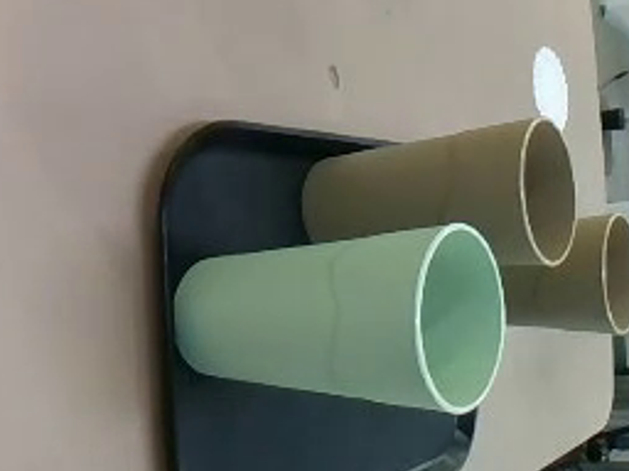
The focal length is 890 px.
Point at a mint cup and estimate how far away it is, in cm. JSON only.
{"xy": [391, 317], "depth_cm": 37.6}
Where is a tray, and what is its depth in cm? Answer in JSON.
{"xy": [283, 467], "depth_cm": 53.4}
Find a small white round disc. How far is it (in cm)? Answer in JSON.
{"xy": [551, 91], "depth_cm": 95.4}
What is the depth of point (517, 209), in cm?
47.5
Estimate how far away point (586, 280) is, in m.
0.59
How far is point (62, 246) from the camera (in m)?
0.41
